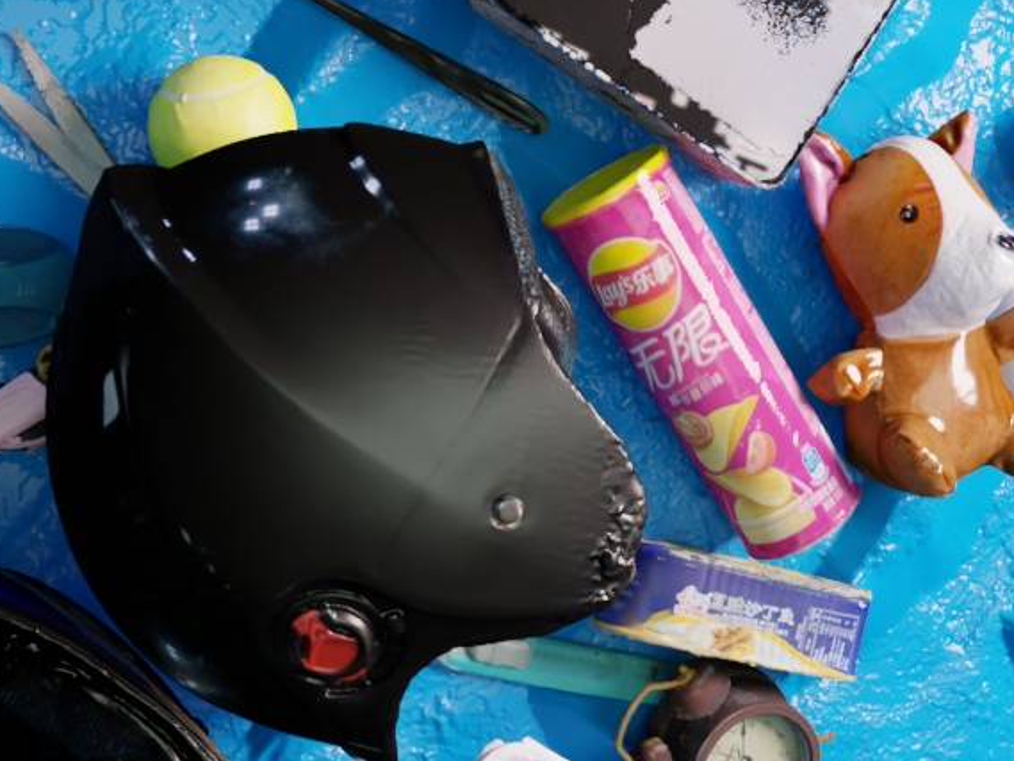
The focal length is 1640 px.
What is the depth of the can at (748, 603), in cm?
84.5
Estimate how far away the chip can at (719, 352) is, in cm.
82.9
